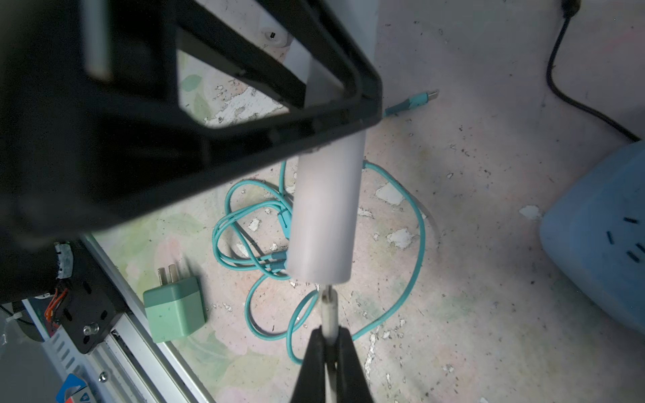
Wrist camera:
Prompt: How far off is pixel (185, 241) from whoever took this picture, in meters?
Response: It's about 0.231 meters away.

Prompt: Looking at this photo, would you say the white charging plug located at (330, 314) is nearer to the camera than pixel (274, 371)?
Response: Yes

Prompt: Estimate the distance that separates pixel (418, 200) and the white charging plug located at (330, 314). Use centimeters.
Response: 13.2 centimeters or so.

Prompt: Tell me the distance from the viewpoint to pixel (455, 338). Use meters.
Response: It's 0.176 meters away.

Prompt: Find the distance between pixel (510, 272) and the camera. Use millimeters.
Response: Estimated at 170 millimeters.

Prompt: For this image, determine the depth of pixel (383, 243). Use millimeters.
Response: Pixel (383, 243) sits about 190 millimeters away.

